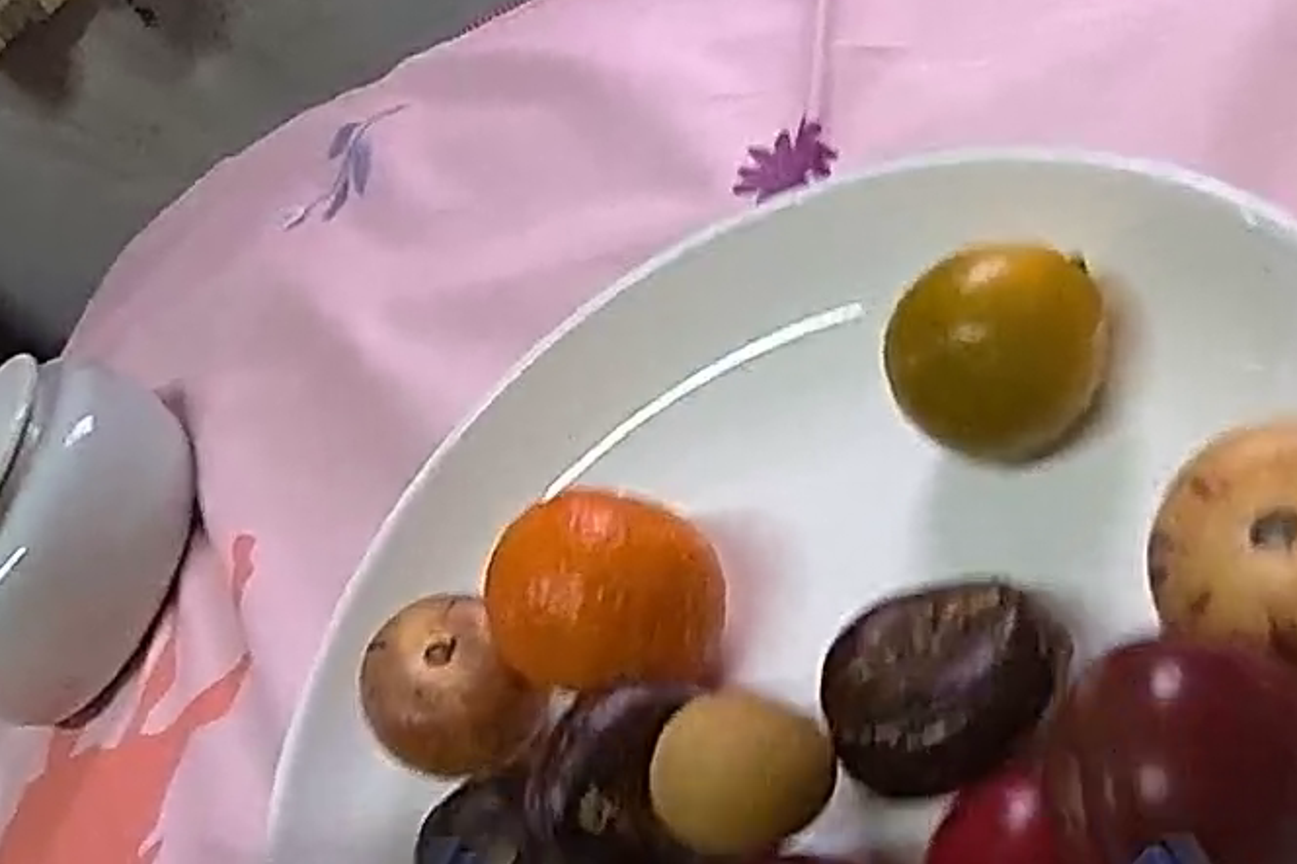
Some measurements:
[request] Would the left-right distance between the lidded white jar near (36,549) and the small tan fruit near (742,773) start shrinking if the lidded white jar near (36,549) rolled toward the right of the picture?
[reply] Yes.
[request] Panning which way, left or right, would bring the lidded white jar near (36,549) through the centre of the view before it exits?
[reply] Left.
[request] Which would hide a smaller part of the camera image when carried close to the lens, the small tan fruit near (742,773) or the lidded white jar near (36,549)?
[reply] The small tan fruit.
[request] Suppose the small tan fruit near (742,773) and the lidded white jar near (36,549) were aligned directly in front of the lens, one behind the other. Which would be hidden, the lidded white jar near (36,549) or the small tan fruit near (742,773)?
[reply] The lidded white jar.
[request] A slot cut to match the width of the small tan fruit near (742,773) is used for the lidded white jar near (36,549). Is the slot too wide or too narrow for it?
[reply] Too narrow.
